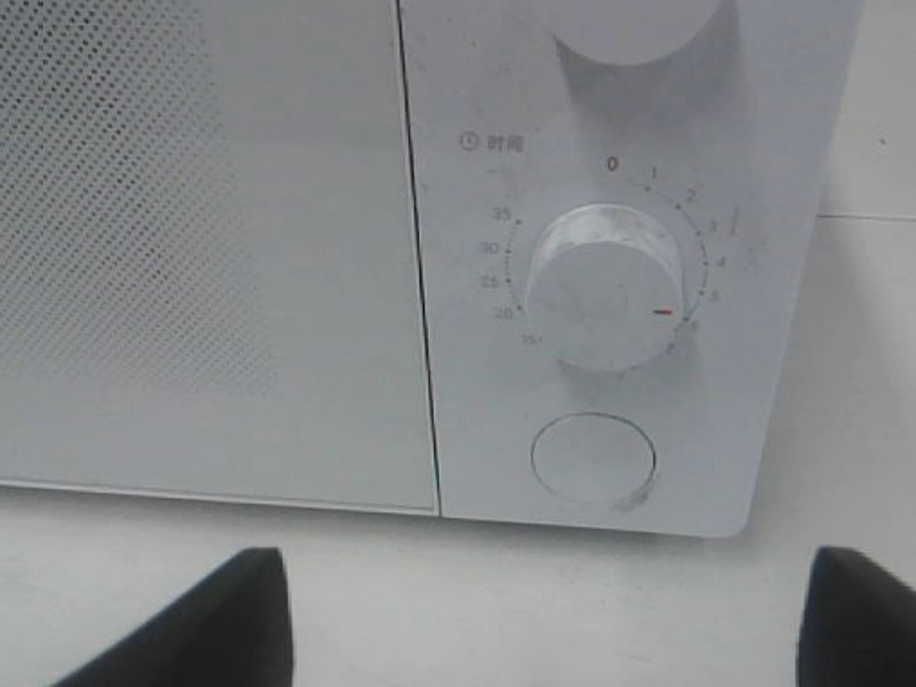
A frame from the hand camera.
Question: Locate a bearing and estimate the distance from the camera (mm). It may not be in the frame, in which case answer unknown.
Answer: unknown

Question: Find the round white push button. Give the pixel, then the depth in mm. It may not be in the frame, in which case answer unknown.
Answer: (592, 461), 259 millimeters

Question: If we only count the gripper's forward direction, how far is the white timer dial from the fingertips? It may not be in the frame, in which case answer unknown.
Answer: 96 millimeters.

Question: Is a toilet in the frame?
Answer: No.

